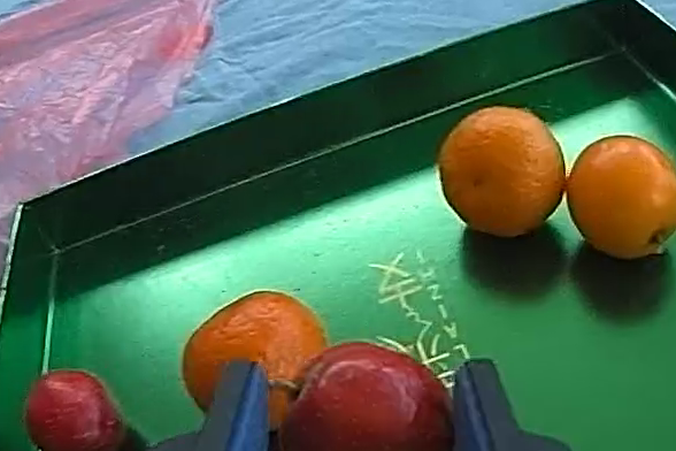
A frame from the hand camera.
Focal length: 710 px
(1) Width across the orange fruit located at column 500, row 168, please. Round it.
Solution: ~4 centimeters.
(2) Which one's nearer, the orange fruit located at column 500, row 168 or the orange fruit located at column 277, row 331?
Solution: The orange fruit located at column 277, row 331.
